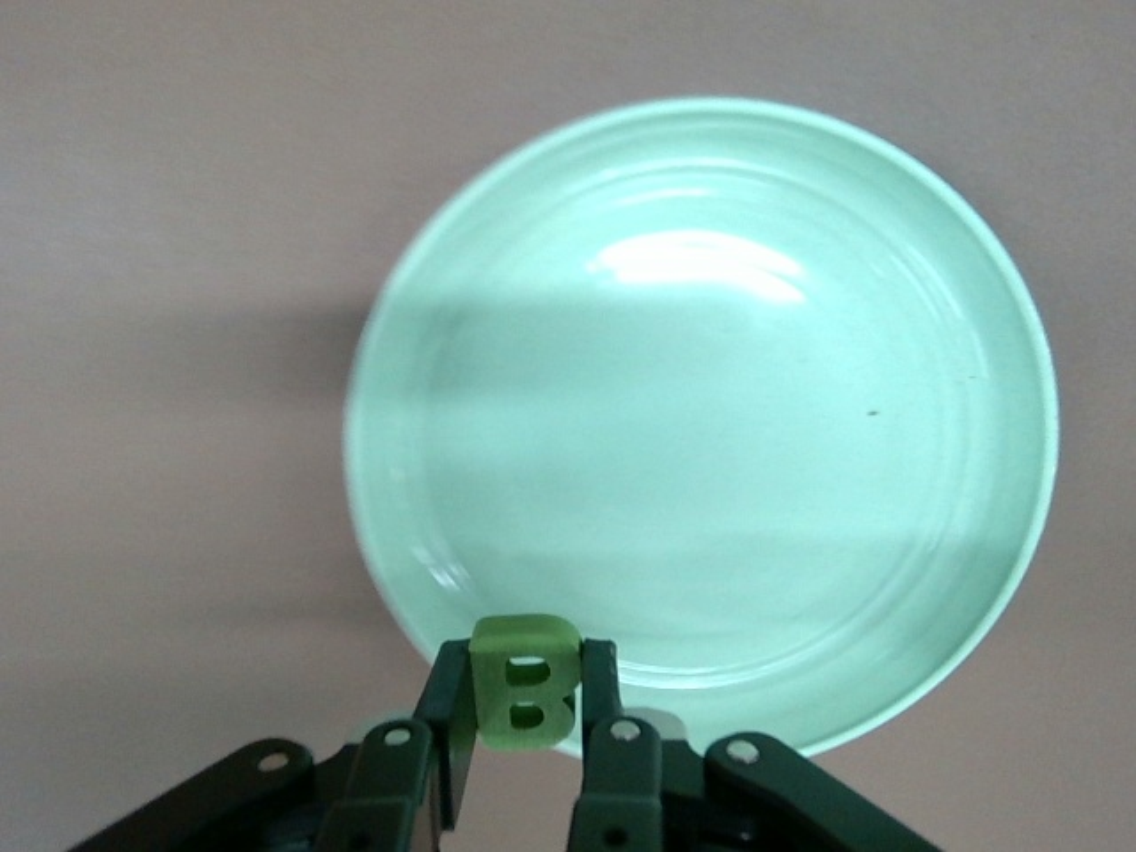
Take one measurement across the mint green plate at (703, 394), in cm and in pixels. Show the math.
Actual size ≈ 19.3 cm
Edge pixels: (380, 303), (1043, 525)
Apparent size = √((1043 − 380)² + (525 − 303)²) = 699 px
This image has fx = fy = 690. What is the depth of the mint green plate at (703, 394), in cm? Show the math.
Distance = focal length × actual size / apparent size = 690 × 19.3 / 699 = 19.1 cm
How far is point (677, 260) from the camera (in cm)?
20.0
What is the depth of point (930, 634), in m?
0.205
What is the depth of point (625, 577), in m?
0.222
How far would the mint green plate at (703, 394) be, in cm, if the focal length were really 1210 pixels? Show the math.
Distance = focal length × actual size / apparent size = 1210 × 19.3 / 699 = 33.4 cm
